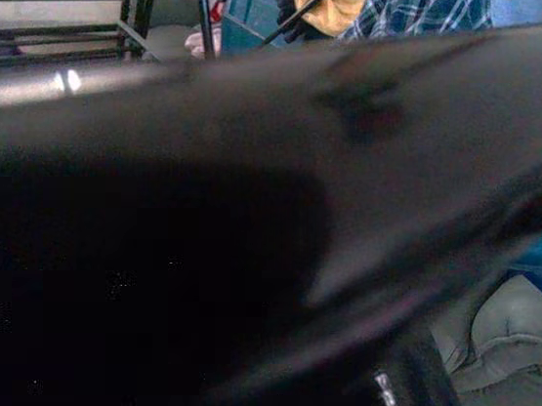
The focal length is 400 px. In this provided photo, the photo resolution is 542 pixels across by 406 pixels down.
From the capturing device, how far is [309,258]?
63 millimetres

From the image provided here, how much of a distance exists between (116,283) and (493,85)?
8.2 cm

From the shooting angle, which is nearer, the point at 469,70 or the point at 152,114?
the point at 152,114

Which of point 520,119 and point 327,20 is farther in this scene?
point 327,20

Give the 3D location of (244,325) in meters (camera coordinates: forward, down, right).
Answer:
(0.057, 0.018, -0.004)

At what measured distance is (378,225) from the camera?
0.227 ft

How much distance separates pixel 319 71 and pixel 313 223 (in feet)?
0.08

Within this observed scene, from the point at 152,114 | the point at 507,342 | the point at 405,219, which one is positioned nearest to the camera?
the point at 152,114

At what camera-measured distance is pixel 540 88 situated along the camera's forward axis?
8.9cm

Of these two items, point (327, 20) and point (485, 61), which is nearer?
point (485, 61)

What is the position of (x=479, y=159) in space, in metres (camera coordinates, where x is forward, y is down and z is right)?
(0.081, -0.009, 0.043)

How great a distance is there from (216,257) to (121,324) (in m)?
0.01

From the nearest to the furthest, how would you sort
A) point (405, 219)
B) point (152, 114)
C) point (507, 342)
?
point (152, 114), point (405, 219), point (507, 342)

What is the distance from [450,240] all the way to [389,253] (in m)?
0.02

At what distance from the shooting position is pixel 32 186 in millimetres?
47

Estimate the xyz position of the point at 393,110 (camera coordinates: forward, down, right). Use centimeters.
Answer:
(7.0, -1.6, 2.2)

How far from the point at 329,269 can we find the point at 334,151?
0.02 metres

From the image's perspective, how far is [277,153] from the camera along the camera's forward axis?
61mm

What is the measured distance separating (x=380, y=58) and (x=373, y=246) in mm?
35

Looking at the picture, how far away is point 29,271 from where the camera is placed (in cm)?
4.6

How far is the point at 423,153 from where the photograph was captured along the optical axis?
2.88 inches

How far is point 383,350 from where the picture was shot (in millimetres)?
63

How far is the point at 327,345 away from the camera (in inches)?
2.47
